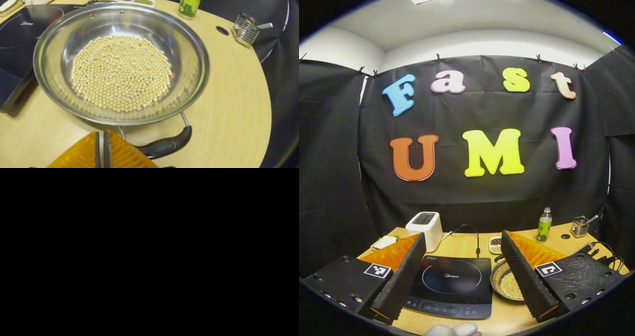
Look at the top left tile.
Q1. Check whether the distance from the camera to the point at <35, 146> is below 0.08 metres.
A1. no

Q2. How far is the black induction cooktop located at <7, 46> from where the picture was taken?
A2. ~0.173 metres

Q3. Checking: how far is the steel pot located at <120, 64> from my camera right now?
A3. ~0.248 metres

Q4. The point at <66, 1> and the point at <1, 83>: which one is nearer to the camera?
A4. the point at <1, 83>

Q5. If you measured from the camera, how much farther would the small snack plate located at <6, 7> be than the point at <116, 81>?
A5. ~0.053 metres

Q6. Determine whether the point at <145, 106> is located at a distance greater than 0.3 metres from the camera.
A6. no

